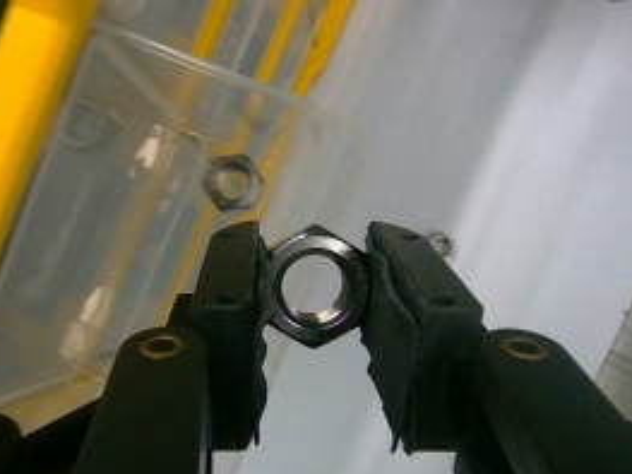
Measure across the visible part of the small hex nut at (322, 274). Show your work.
Real size ≈ 2.3 cm
Edges: (291, 337), (340, 238)
Size in the image = √((340 - 291)² + (337 - 238)²) = 110 px
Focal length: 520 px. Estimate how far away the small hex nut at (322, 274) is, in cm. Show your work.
Distance from the camera = focal length × real size / size in the image = 520 × 2.3 / 110 = 10.9 cm
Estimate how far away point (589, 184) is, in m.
0.394
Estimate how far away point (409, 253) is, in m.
0.101
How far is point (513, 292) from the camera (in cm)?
40.2
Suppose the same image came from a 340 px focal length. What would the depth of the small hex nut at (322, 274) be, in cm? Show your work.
Distance from the camera = focal length × real size / size in the image = 340 × 2.3 / 110 = 7.1 cm
